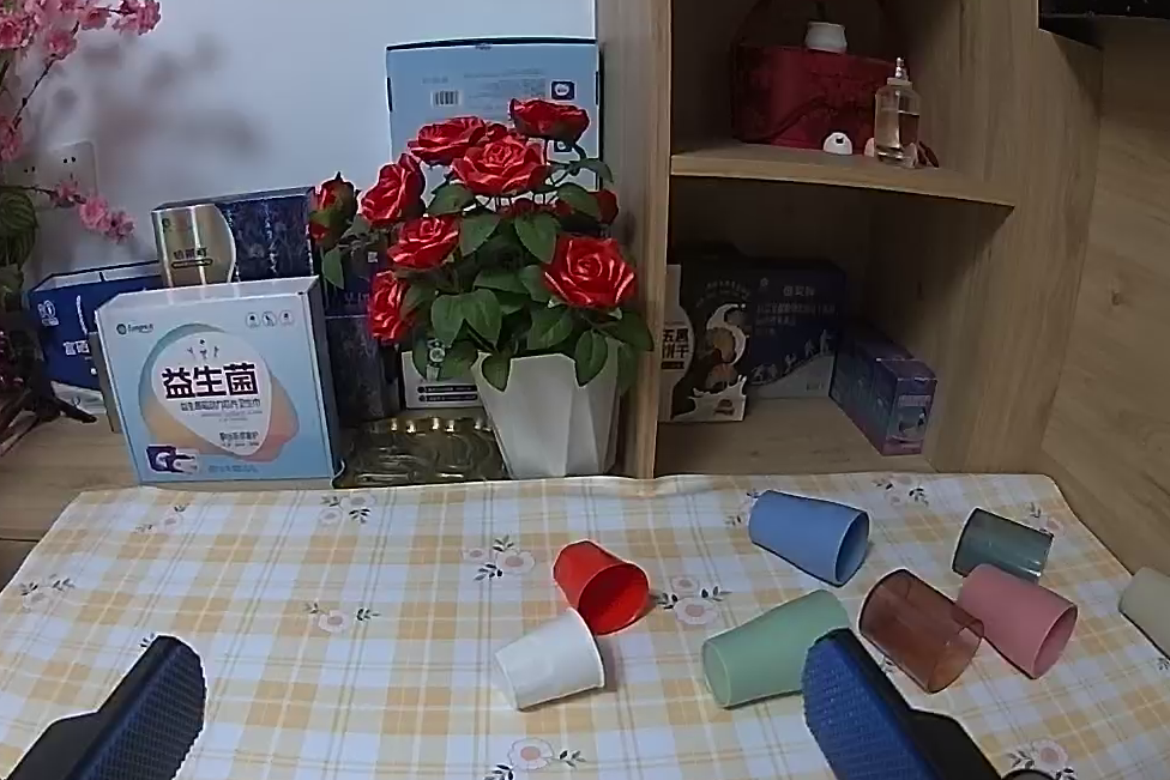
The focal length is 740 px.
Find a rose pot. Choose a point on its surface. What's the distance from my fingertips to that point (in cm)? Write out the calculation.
Where the fingertips would meet: pixel (496, 618), depth ≈ 13.1 cm
Rose pot: pixel (552, 427), depth ≈ 73.7 cm
Ahead = object depth − fingertip depth = 73.7 − 13.1 = 60.6 cm
Right of the fingertips ≈ 5.4 cm
Down from the fingertips ≈ -3.4 cm
Distance = √(ahead² + right² + down²) = √(60.6² + 5.4² + (-3.4)²) = 60.9 cm
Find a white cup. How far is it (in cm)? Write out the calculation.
Pixel: (559, 659)
Edges: (500, 674), (596, 644)
Apparent size = √((596 − 500)² + (674 − 644)²) = 101 px
Physical size ≈ 6.8 cm
Distance = focal length × physical size / apparent size = 740 × 6.8 / 101 = 49.8 cm
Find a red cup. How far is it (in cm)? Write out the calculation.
Pixel: (605, 590)
Edges: (572, 543), (633, 622)
Apparent size = √((633 − 572)² + (622 − 543)²) = 100 px
Physical size ≈ 8.3 cm
Distance = focal length × physical size / apparent size = 740 × 8.3 / 100 = 61.4 cm
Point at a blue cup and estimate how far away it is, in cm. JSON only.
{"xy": [818, 536], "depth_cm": 59.1}
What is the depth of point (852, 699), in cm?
9.4
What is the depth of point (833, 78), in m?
0.732
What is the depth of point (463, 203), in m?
0.591
